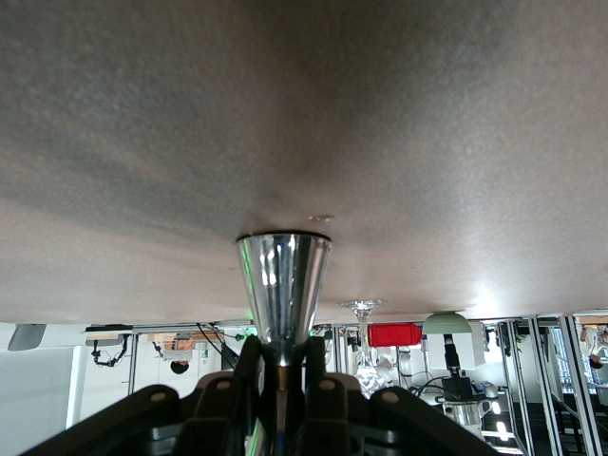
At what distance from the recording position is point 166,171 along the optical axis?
8.4cm

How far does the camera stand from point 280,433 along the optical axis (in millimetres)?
132

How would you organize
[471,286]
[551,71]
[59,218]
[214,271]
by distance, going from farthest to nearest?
[471,286], [214,271], [59,218], [551,71]

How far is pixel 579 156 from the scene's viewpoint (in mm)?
84

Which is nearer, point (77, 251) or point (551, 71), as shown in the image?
point (551, 71)

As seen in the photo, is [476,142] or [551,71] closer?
[551,71]

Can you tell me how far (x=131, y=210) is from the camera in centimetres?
10.9

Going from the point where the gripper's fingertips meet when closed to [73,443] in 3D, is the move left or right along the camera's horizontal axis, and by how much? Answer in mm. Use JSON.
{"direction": "left", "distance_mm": 48}

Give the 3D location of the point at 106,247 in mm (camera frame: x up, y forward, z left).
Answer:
(-6, 153, 84)

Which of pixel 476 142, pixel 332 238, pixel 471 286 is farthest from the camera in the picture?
pixel 471 286

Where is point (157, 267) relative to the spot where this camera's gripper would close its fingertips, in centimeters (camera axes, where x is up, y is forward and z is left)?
(4.3, 3.6, 7.1)

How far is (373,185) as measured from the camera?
9.8cm

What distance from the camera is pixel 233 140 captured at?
0.072 m

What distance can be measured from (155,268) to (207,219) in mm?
97

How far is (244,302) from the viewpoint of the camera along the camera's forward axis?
1.380ft

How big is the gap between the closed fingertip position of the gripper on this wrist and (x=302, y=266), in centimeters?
5.6

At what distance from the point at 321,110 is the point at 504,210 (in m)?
0.089

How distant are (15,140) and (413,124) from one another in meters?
0.074

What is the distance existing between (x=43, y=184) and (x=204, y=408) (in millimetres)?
72

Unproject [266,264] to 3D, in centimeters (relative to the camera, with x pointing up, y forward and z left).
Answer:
(-1.2, 13.8, 1.5)

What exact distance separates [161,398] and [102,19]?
10.1cm

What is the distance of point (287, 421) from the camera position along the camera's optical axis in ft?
0.437

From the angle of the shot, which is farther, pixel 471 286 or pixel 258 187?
pixel 471 286

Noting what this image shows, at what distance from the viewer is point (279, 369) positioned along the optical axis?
0.139m

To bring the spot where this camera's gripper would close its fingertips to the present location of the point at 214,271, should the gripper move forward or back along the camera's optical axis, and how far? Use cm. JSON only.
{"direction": "forward", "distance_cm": 5.3}

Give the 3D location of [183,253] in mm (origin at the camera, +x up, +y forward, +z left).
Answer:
(-10, 168, 56)

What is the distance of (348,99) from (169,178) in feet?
0.159
